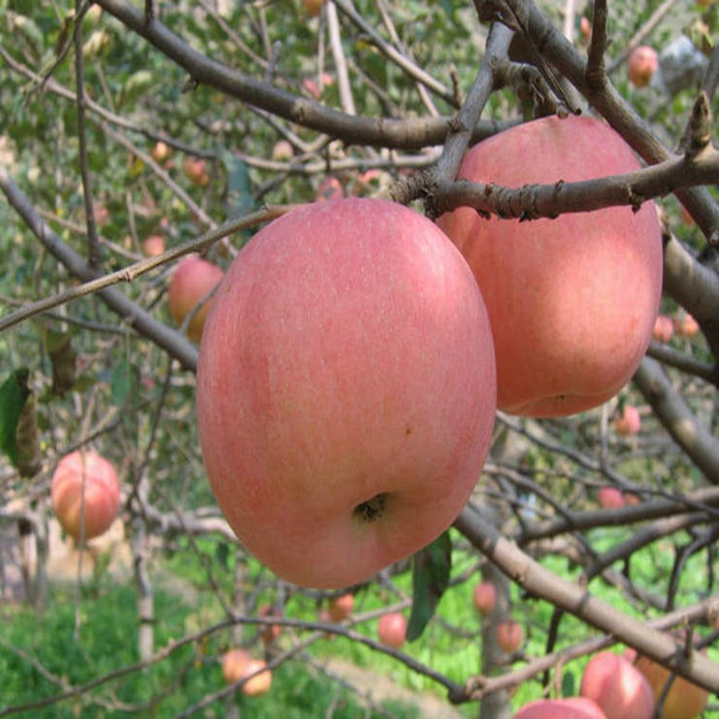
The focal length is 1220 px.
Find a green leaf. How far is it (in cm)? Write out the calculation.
Position in the image: (429, 582)
Edges: (412, 641), (444, 532)
Apparent size = sqrt((444 - 412)^2 + (641 - 532)^2) = 114 px
True size: about 3.7 cm
Depth = focal length * true size / apparent size = 1220 * 3.7 / 114 = 39.6 cm
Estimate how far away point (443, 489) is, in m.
0.275
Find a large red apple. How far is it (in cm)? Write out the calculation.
Position in the image: (345, 389)
Edges: (323, 586), (364, 200)
Apparent size = sqrt((364 - 323)^2 + (586 - 200)^2) = 388 px
True size: about 8.6 cm
Depth = focal length * true size / apparent size = 1220 * 8.6 / 388 = 27.0 cm
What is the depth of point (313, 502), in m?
0.266
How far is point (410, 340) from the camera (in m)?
0.267
